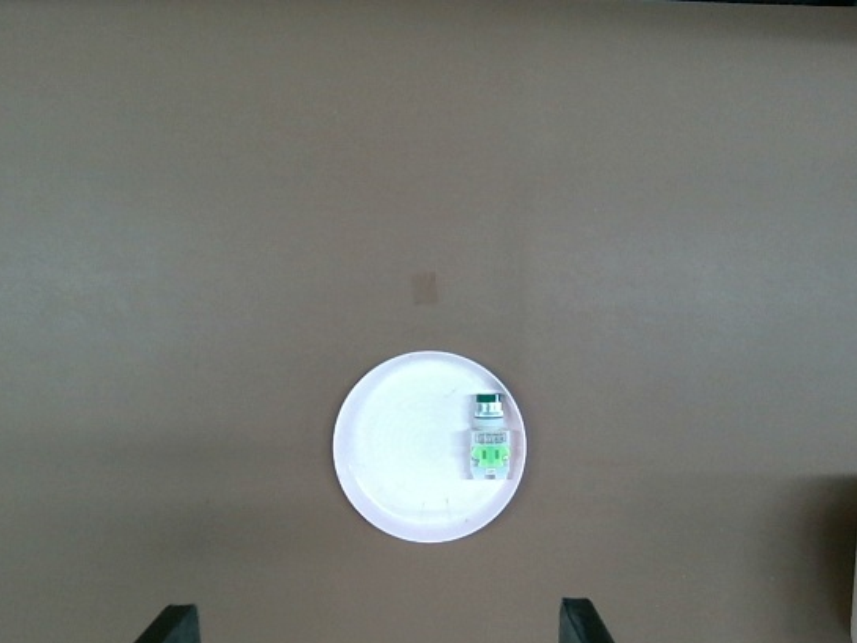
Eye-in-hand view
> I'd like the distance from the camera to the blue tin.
I don't see a blue tin.
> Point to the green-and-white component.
(488, 440)
